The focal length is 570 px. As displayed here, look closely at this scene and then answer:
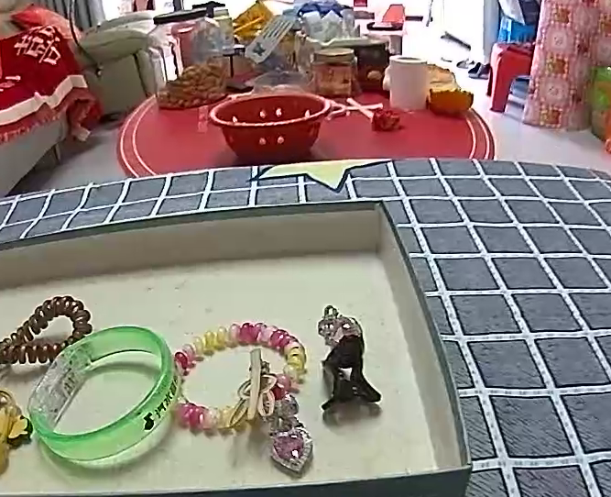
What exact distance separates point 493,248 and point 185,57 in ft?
4.037

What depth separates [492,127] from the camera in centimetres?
237.6

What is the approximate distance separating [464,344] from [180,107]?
1.025 m

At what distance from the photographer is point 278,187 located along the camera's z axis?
18.57 inches

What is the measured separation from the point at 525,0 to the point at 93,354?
3090mm

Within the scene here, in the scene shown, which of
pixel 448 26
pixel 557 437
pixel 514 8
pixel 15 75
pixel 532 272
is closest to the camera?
pixel 557 437

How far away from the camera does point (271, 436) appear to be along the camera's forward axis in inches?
8.94

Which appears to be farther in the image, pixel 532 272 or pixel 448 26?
pixel 448 26

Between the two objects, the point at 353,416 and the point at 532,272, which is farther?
the point at 532,272

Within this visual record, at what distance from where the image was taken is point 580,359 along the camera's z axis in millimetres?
273

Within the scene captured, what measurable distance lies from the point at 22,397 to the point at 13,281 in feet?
0.416

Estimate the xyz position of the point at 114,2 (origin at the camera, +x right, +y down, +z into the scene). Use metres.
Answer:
(-1.240, -1.758, 3.462)

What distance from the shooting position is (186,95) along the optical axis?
1178mm

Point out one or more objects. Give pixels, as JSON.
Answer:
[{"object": "jewelry", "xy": [150, 390]}]

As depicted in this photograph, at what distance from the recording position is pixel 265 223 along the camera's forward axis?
35.7 centimetres

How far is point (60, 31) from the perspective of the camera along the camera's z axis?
211.9 centimetres

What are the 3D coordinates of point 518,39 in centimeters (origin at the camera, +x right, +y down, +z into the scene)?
(114.2, -121.0, 282.4)

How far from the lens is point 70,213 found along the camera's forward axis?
0.469m
